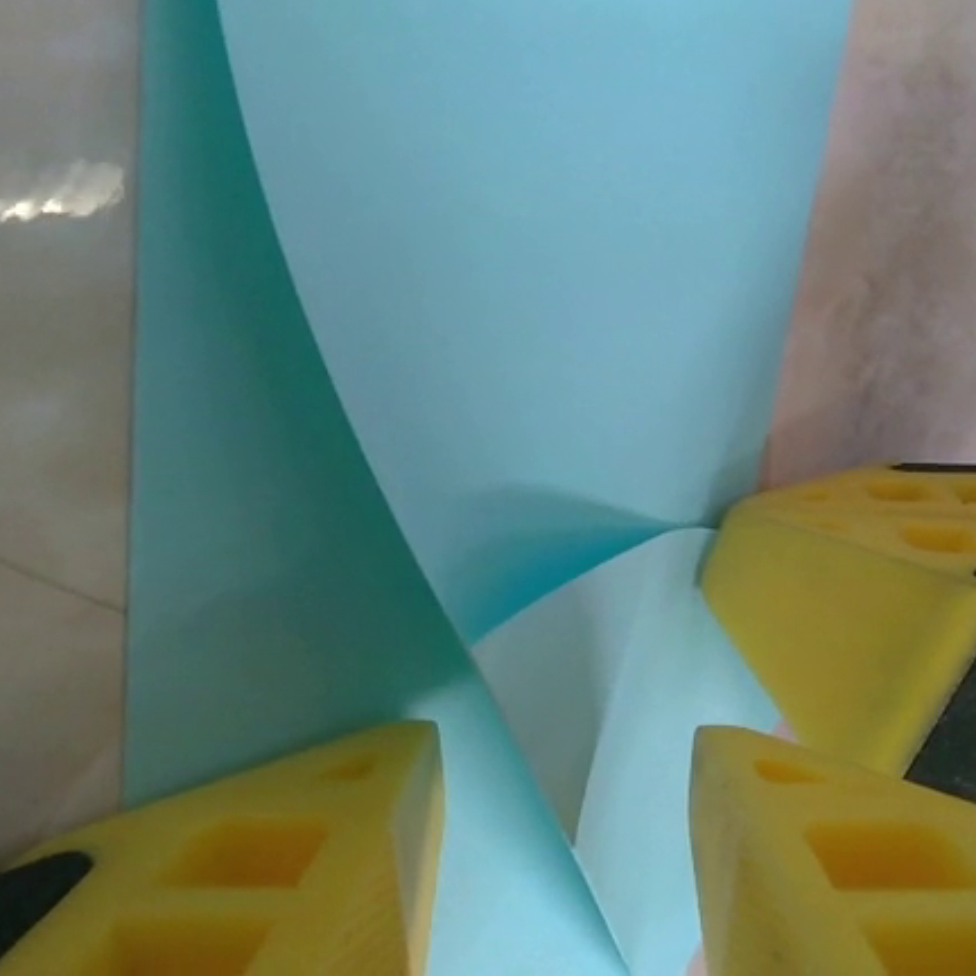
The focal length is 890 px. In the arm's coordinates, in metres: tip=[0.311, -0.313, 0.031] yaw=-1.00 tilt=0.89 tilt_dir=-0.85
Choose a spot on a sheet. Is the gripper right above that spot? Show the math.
Sheet: pixel (532, 231)
Going straight down, the gripper lands at: (478, 714)
Offset right in the picture ≈ 0.010 m
Offset up in the picture ≈ 0.053 m
Picture right, in the arm's axes = (cos(yaw), sin(yaw)) = (cos(-1.00), sin(-1.00)) = (0.540, -0.841)
Picture up, in the arm's axes = (-sin(yaw), cos(yaw)) = (0.841, 0.540)
Move = offset right × picture right + offset up × picture up = 0.010 × (0.540, -0.841) + 0.053 × (0.841, 0.540) = (0.050, 0.020) m
Target = tip + move = (0.311, -0.313) + (0.050, 0.020) = (0.361, -0.293) m
Distance to move = √(0.050² + 0.020²) = 0.054 m
Lined up (within 0.02 m)? 0.054 ≥ 0.02, so no
